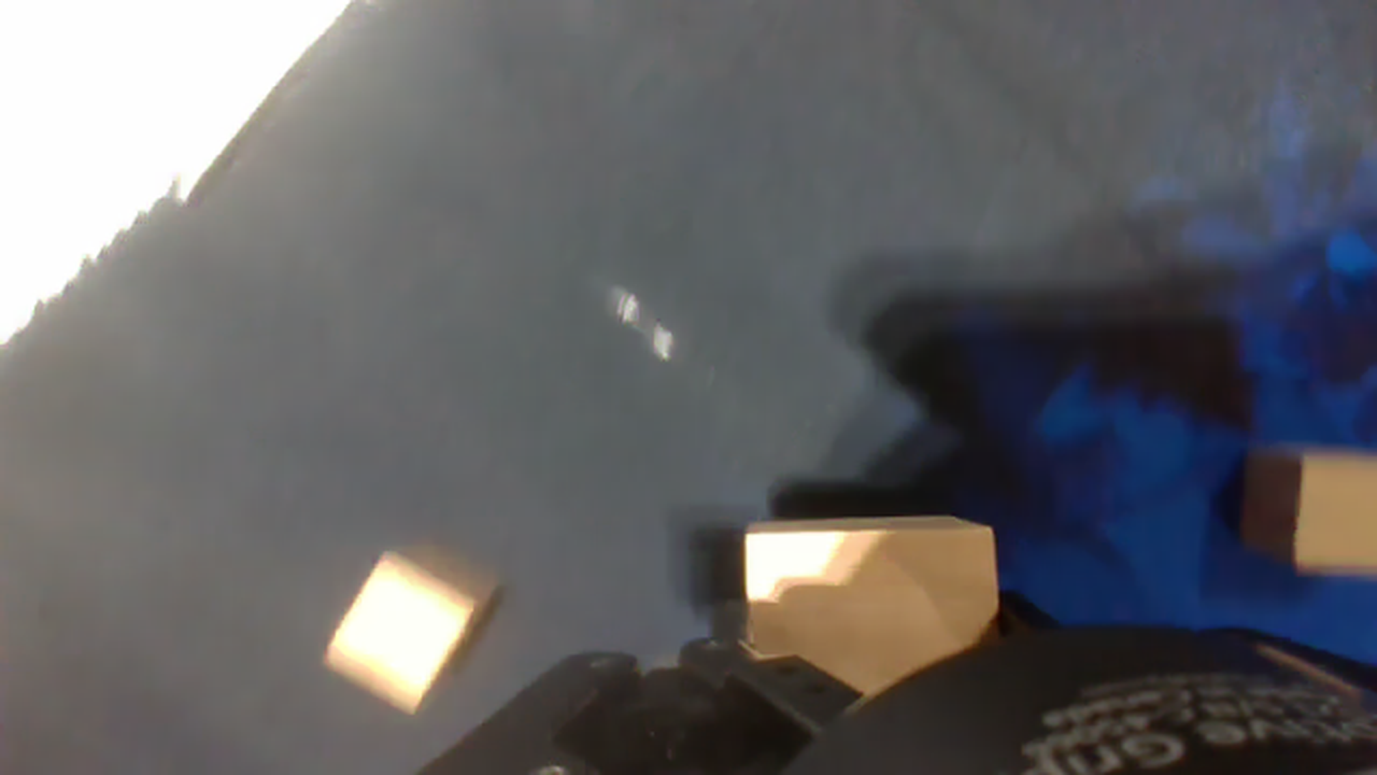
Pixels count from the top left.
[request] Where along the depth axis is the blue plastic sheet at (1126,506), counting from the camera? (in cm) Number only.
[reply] 33.4
